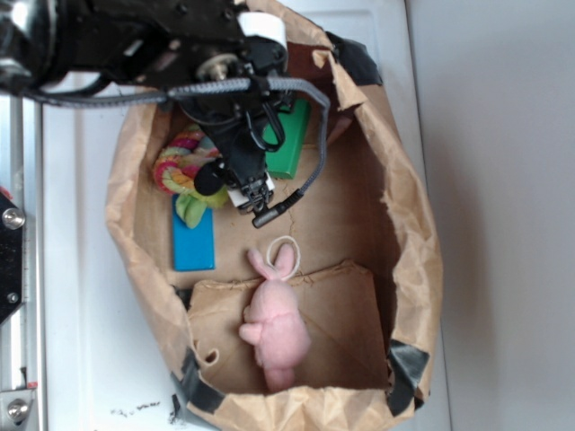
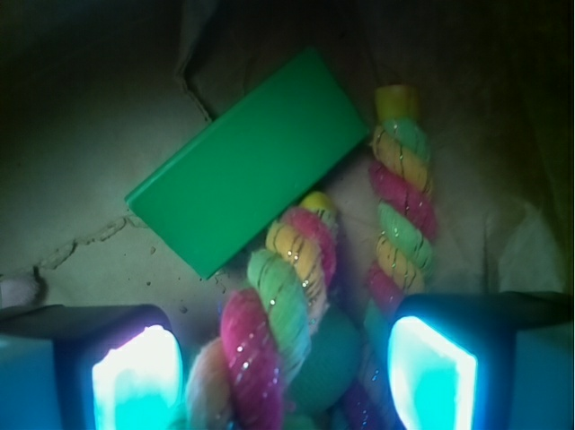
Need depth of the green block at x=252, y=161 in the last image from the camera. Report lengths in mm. 76 millimetres
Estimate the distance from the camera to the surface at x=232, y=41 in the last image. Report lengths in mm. 89 millimetres
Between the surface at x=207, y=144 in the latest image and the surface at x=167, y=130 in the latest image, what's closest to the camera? the surface at x=207, y=144 in the latest image
